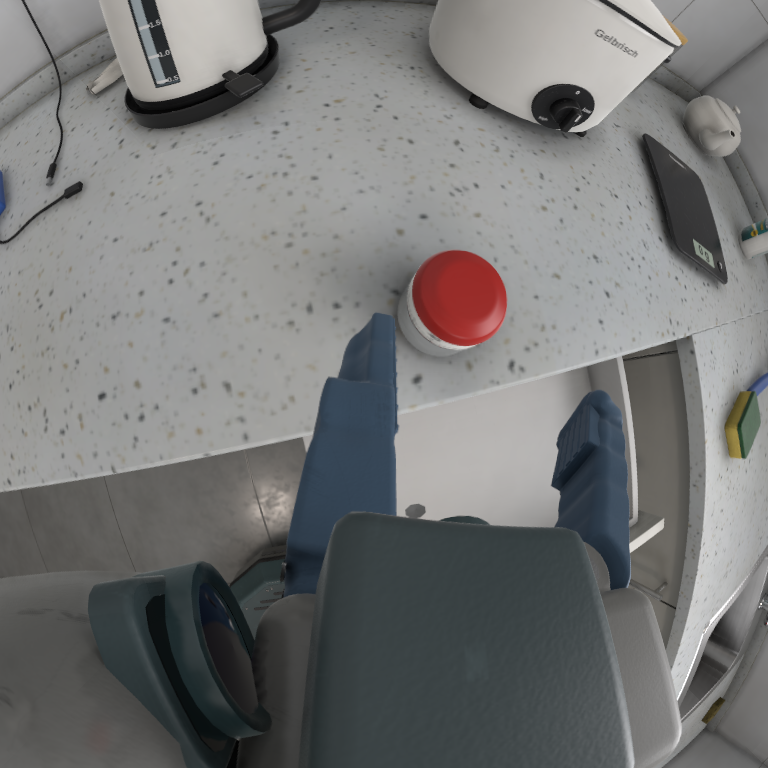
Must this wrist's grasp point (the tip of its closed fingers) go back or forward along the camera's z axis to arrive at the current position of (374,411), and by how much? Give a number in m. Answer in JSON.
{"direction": "back", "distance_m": 0.064}

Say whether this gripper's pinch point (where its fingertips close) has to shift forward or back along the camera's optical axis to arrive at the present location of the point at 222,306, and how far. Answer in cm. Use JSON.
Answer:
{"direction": "forward", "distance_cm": 7.6}

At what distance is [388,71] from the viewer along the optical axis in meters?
0.26

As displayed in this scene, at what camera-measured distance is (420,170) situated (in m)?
0.26

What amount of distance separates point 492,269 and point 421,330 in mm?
59

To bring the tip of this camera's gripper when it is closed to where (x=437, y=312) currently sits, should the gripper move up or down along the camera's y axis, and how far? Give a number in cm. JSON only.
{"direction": "up", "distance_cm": 2.4}

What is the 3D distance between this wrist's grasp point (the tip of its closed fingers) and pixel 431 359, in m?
0.10

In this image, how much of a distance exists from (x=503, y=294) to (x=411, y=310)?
5.8 centimetres

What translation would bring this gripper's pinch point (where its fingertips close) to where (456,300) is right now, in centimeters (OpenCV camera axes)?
(4.0, -3.2, 3.6)

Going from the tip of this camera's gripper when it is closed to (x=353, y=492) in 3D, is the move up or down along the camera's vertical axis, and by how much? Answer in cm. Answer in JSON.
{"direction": "down", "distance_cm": 3.7}

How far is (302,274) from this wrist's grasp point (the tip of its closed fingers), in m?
0.12

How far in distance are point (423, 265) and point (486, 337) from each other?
57 millimetres

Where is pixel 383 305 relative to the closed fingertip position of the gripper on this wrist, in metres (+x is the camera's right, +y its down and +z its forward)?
(-0.002, -0.042, 0.093)

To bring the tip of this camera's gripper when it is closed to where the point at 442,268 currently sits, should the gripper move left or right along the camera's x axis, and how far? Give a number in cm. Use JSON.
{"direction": "right", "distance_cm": 3.2}

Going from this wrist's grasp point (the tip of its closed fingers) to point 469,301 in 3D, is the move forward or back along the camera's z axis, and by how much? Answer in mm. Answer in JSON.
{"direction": "forward", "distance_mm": 37}

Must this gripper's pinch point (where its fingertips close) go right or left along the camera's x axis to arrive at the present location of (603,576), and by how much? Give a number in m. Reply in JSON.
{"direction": "right", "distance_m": 0.054}

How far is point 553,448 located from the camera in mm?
402

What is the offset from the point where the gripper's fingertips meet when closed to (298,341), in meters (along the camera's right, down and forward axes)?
(-0.062, -0.014, 0.083)

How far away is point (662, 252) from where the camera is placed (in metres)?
0.30

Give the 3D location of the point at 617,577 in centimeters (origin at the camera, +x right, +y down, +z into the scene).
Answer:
(6.1, 5.0, 6.3)
